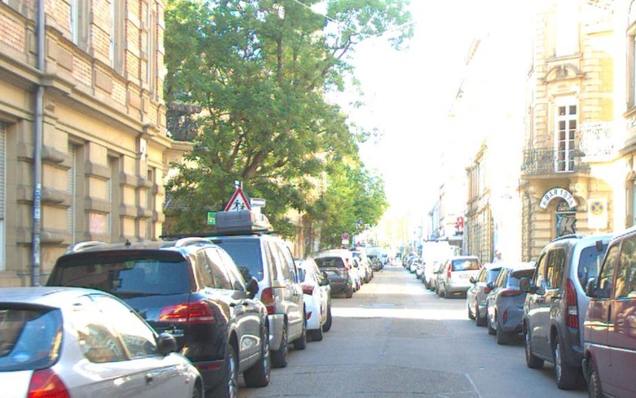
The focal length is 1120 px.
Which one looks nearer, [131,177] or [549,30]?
[131,177]

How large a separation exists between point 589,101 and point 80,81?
1037 inches

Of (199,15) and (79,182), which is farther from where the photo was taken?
(199,15)

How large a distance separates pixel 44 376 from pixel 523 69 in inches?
1866

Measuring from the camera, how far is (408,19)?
41.8 m

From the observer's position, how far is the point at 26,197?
18.9 m

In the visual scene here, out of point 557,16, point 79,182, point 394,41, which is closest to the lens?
point 79,182

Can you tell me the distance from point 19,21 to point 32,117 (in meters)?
1.54

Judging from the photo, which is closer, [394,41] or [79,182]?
[79,182]

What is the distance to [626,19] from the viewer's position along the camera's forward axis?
93.2 feet

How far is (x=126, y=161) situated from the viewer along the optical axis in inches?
1003

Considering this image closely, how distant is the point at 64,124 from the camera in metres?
20.7

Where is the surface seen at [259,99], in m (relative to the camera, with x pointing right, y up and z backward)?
(-1.99, 3.28, -39.59)

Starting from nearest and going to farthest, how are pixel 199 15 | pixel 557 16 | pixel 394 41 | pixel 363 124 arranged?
pixel 199 15 → pixel 394 41 → pixel 557 16 → pixel 363 124

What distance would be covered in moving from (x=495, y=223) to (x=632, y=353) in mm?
58680

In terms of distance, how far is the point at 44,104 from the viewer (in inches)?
764

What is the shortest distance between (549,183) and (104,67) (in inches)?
999

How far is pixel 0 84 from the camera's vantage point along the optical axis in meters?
18.0

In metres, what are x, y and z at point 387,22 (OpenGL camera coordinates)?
(2.63, 6.32, -42.64)

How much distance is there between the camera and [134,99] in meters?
25.7

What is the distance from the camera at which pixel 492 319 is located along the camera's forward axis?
23.4 meters

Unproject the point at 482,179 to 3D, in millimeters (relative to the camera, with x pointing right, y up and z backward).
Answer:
(11100, 1301, -75550)

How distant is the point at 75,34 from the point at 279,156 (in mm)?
22358
